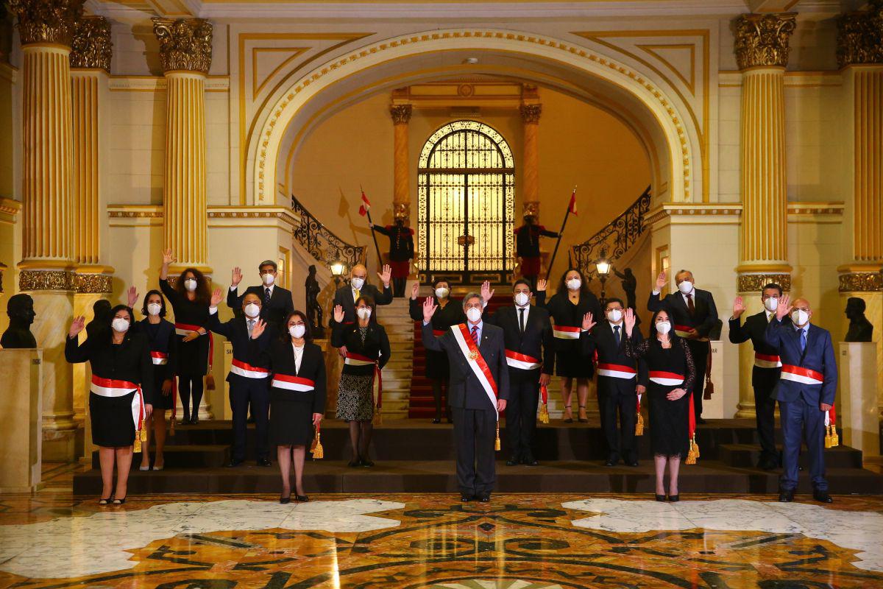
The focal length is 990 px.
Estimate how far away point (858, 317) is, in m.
8.836
